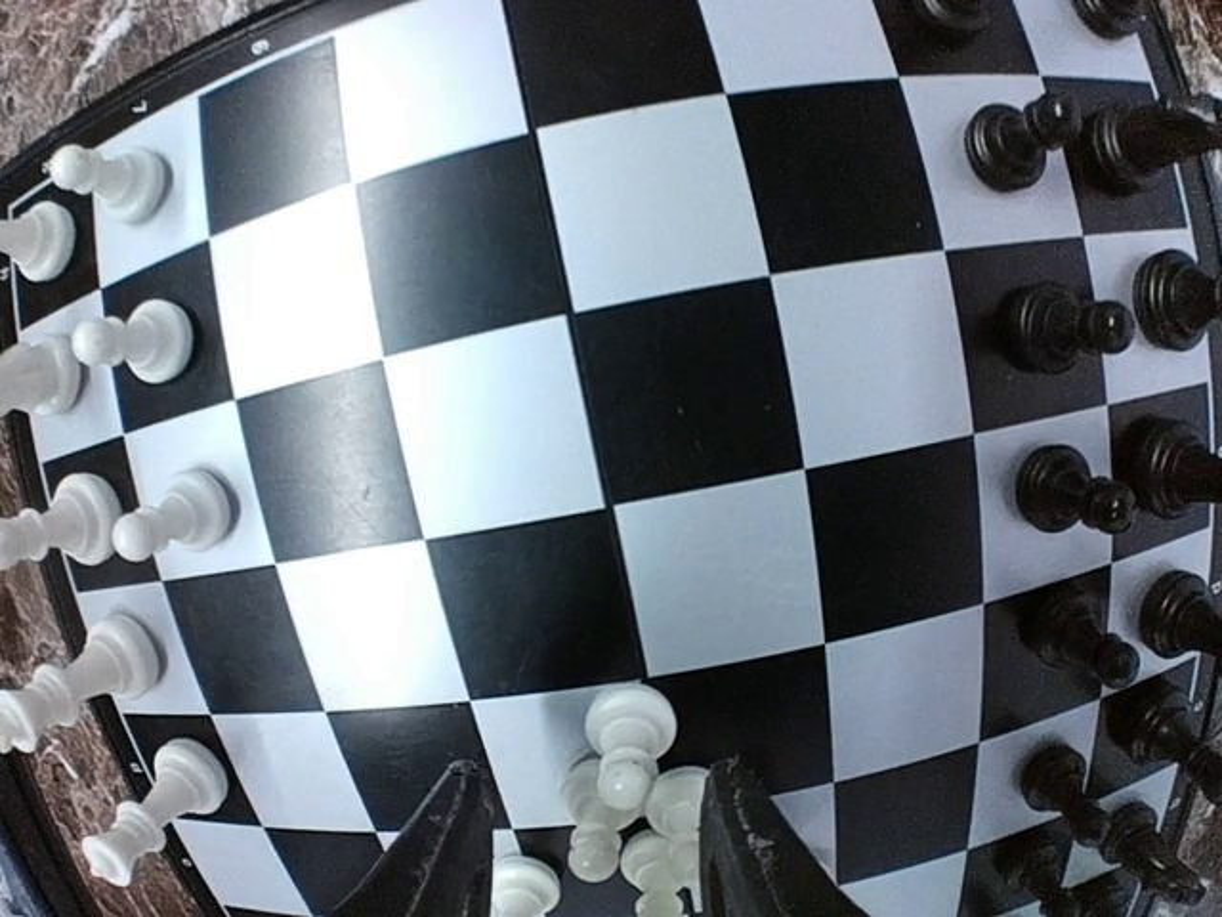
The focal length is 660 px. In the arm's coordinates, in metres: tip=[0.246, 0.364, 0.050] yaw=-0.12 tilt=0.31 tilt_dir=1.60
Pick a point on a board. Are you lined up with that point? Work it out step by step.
Board: pixel (596, 377)
Where the gripper would land: (596, 792)
Error right in the picture ≈ 0.000 m
Error up in the picture ≈ 0.064 m
Picture right, in the arm's axes = (cos(yaw), sin(yaw)) = (cos(-0.12), sin(-0.12)) = (0.993, -0.120)
Picture up, in the arm's axes = (-sin(yaw), cos(yaw)) = (0.120, 0.993)
Move = error right × picture right + error up × picture up = 0.000 × (0.993, -0.120) + 0.064 × (0.120, 0.993) = (0.008, 0.064) m
New position = tip + move = (0.246, 0.364) + (0.008, 0.064) = (0.254, 0.428) m
Distance to move = √(0.008² + 0.064²) = 0.064 m
Lined up (within 0.02 m)? 0.064 ≥ 0.02, so no
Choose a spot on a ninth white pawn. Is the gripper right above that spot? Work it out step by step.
Ninth white pawn: pixel (128, 182)
Where the gripper would land: (596, 792)
Error right in the picture ≈ -0.088 m
Error up in the picture ≈ 0.105 m
Picture right, in the arm's axes = (cos(yaw), sin(yaw)) = (cos(-0.12), sin(-0.12)) = (0.993, -0.120)
Picture up, in the arm's axes = (-sin(yaw), cos(yaw)) = (0.120, 0.993)
Move = error right × picture right + error up × picture up = -0.088 × (0.993, -0.120) + 0.105 × (0.120, 0.993) = (-0.075, 0.115) m
New position = tip + move = (0.246, 0.364) + (-0.075, 0.115) = (0.171, 0.479) m
Distance to move = √((-0.075)² + 0.115²) = 0.137 m
Lined up (within 0.02 m)? 0.137 ≥ 0.02, so no
